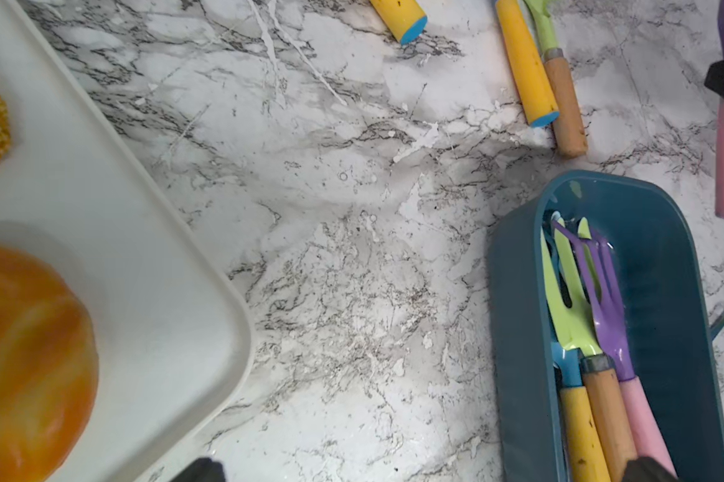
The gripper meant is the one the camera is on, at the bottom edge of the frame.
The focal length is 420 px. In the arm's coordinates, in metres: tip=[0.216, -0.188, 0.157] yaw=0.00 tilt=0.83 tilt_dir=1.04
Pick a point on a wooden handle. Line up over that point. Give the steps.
Wooden handle: pixel (393, 1)
Where the gripper would land: (279, 399)
Offset right in the picture ≈ 0.052 m
Offset up in the picture ≈ 0.234 m
Picture right, in the arm's axes = (cos(yaw), sin(yaw)) = (cos(0.00), sin(0.00)) = (1.000, 0.000)
Picture up, in the arm's axes = (-sin(yaw), cos(yaw)) = (0.000, 1.000)
Move = offset right · picture right + offset up · picture up = 0.052 · (1.000, 0.000) + 0.234 · (0.000, 1.000) = (0.052, 0.234) m
New position = tip + move = (0.216, -0.188) + (0.052, 0.234) = (0.268, 0.046) m
Distance to move = √(0.052² + 0.234²) = 0.240 m
Lined up before moving (within 0.02 m)? 0.240 ≥ 0.02, so no
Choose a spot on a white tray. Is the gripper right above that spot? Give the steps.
White tray: pixel (69, 200)
Where the gripper would land: (279, 399)
Offset right in the picture ≈ -0.100 m
Offset up in the picture ≈ 0.087 m
Picture right, in the arm's axes = (cos(yaw), sin(yaw)) = (cos(0.00), sin(0.00)) = (1.000, 0.000)
Picture up, in the arm's axes = (-sin(yaw), cos(yaw)) = (0.000, 1.000)
Move = offset right · picture right + offset up · picture up = -0.100 · (1.000, 0.000) + 0.087 · (0.000, 1.000) = (-0.100, 0.087) m
New position = tip + move = (0.216, -0.188) + (-0.100, 0.087) = (0.116, -0.101) m
Distance to move = √((-0.100)² + 0.087²) = 0.133 m
Lined up (within 0.02 m)? 0.133 ≥ 0.02, so no
